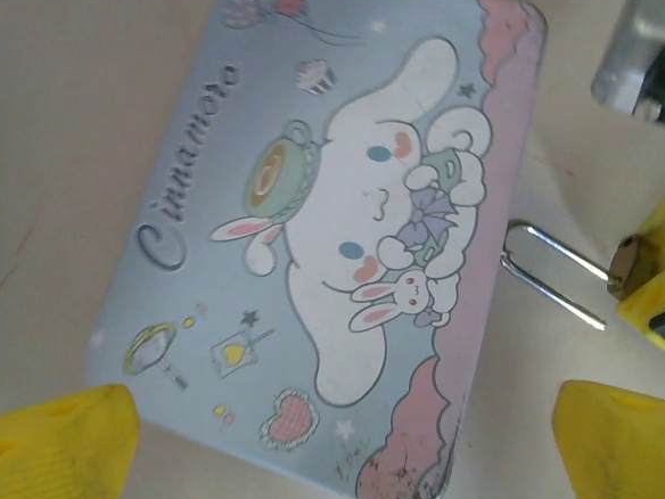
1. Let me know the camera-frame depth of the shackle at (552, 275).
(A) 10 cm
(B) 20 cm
B
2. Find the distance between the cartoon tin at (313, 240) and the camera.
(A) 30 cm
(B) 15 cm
B
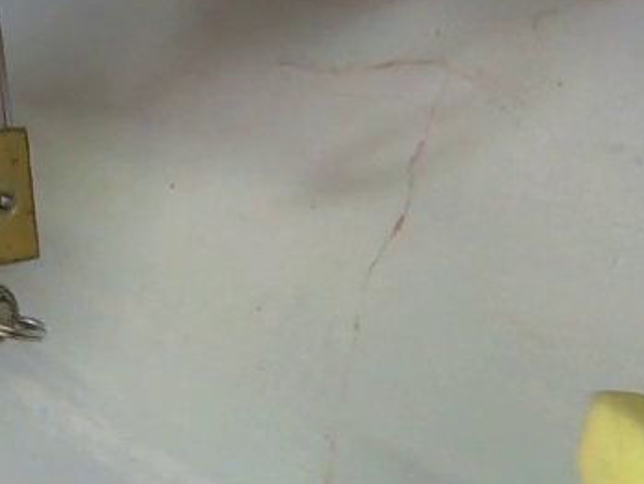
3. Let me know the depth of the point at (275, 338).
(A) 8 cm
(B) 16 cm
B
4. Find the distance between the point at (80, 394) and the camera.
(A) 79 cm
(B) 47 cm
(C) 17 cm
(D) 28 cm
C
